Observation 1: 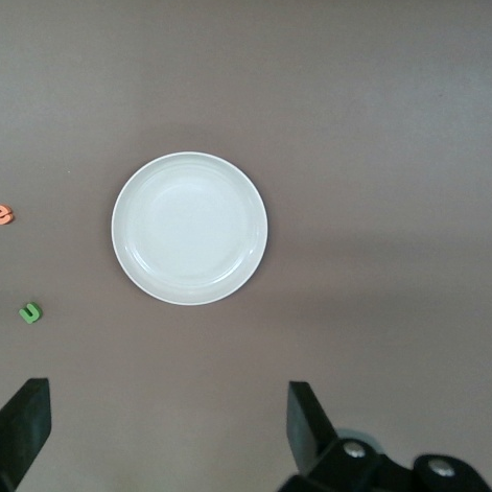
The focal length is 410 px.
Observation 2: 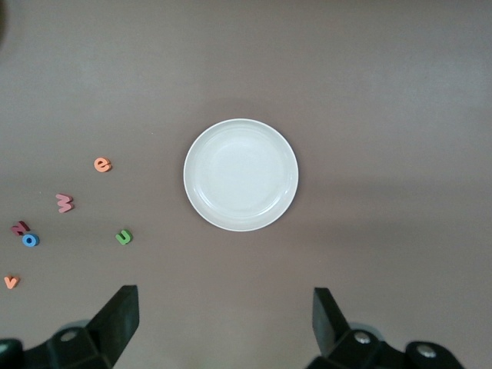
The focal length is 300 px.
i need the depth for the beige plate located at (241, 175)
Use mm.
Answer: Approx. 534 millimeters.
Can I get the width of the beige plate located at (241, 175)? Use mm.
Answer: Approx. 200 millimeters.
